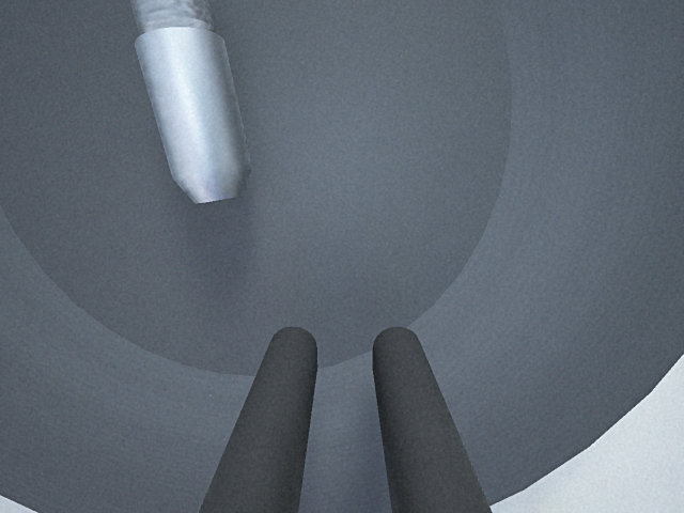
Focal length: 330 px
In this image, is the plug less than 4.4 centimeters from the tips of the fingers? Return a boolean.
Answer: False
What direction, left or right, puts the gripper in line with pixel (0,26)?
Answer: left
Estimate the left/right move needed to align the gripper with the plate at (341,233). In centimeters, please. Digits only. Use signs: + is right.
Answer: -0.1
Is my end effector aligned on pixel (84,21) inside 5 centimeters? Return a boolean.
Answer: False
